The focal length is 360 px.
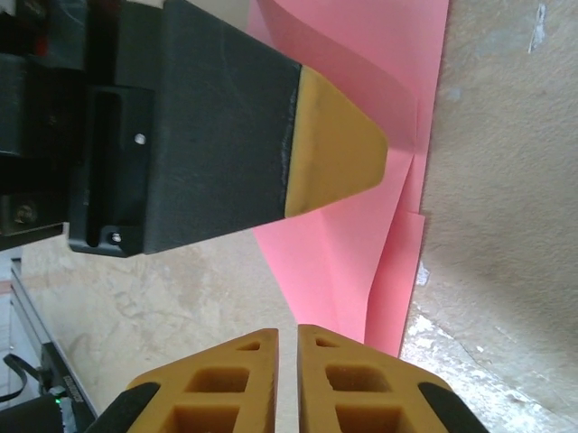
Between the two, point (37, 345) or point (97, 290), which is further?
point (37, 345)

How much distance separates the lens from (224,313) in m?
0.197

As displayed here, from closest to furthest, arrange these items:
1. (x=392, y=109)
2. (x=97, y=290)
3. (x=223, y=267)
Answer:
(x=392, y=109), (x=223, y=267), (x=97, y=290)

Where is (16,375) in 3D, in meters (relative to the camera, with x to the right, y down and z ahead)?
(-0.319, 0.191, 0.417)

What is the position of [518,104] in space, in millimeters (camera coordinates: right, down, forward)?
(66, -31, 100)

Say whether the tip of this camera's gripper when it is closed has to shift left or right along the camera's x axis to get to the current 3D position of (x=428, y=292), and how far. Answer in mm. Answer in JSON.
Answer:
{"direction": "right", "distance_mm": 47}

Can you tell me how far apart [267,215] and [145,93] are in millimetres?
41

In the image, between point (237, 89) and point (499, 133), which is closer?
point (237, 89)

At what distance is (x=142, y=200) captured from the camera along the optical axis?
0.090 m

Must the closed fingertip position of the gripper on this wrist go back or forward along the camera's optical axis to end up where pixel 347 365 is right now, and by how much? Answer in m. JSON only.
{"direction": "back", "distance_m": 0.022}

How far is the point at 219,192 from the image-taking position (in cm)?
8.2

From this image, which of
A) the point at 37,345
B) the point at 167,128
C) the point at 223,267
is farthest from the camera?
the point at 37,345

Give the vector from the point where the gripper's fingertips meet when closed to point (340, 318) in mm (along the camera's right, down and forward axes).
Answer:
(21, 9, 51)

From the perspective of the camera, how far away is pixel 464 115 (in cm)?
11.0

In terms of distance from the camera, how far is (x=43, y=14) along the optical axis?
0.257 ft

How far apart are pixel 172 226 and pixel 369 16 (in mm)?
106

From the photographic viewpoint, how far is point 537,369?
0.100m

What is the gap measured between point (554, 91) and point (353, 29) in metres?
0.072

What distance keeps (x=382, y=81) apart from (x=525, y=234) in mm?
69

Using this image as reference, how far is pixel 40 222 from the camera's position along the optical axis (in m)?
0.085

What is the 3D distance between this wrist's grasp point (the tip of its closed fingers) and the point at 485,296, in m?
0.062

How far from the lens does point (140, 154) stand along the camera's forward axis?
8.6cm

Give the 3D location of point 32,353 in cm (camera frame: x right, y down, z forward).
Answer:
(-35.6, 19.5, 49.4)

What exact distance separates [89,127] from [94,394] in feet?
1.169

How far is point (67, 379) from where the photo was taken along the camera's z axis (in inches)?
15.20

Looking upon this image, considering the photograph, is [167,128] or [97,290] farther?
[97,290]
